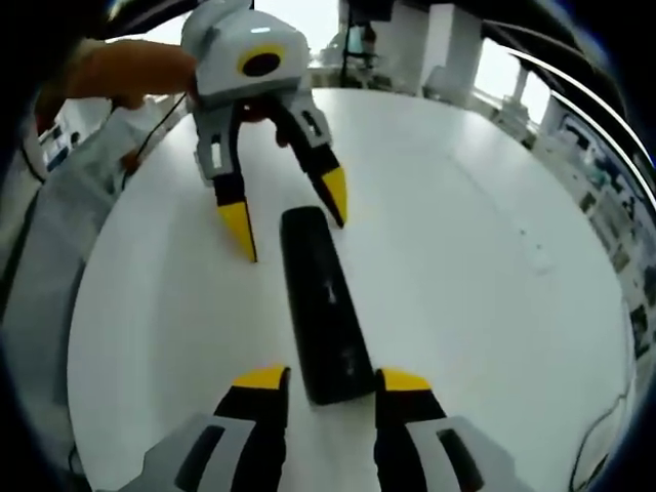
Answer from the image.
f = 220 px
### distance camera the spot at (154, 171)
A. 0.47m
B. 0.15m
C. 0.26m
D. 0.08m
C

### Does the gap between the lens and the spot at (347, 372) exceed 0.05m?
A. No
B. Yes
B

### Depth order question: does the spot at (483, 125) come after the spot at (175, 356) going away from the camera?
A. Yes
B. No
A

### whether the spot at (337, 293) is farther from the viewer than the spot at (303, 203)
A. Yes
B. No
B

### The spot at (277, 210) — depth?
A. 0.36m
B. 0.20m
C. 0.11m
B

